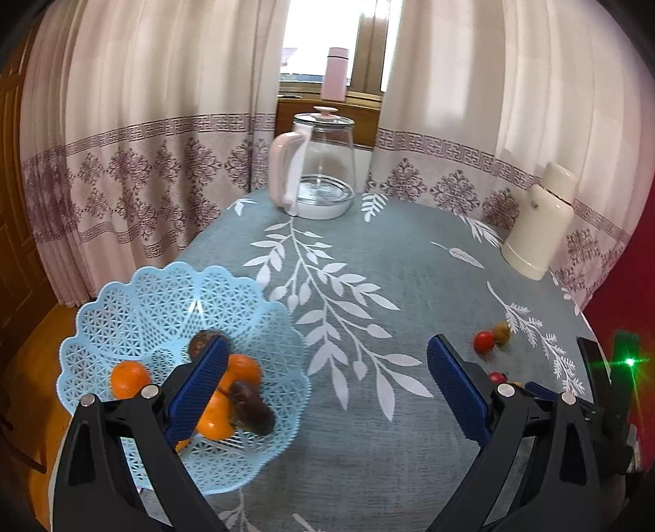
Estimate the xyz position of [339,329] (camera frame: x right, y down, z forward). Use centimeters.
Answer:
(1.3, 6.9, 27.2)

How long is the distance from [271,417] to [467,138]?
2.254ft

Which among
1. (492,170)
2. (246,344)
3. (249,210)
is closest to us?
(246,344)

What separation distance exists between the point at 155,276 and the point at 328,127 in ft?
1.14

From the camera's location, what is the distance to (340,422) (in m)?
0.19

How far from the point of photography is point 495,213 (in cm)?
62.3

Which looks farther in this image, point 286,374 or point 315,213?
point 315,213

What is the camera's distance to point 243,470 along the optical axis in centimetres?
11.3

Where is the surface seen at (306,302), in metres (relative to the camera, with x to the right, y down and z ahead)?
(-0.025, 0.043, 0.298)

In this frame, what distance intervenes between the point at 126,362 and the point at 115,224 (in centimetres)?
91.2

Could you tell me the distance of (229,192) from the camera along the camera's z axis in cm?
63.5

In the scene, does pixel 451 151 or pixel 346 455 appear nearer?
pixel 346 455

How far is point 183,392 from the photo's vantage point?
0.07 meters

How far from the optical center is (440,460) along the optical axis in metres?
0.15

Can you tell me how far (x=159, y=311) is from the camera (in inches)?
8.51

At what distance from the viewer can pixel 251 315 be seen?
23.3 cm

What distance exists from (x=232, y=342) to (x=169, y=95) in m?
0.66

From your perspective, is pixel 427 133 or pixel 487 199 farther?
pixel 487 199

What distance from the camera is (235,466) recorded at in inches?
4.67

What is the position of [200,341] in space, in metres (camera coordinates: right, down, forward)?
(-0.113, 0.067, 0.199)

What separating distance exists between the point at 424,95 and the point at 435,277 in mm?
451

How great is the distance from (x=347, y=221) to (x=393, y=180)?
0.22 m

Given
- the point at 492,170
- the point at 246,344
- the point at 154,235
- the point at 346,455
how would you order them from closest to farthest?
the point at 346,455 → the point at 246,344 → the point at 492,170 → the point at 154,235
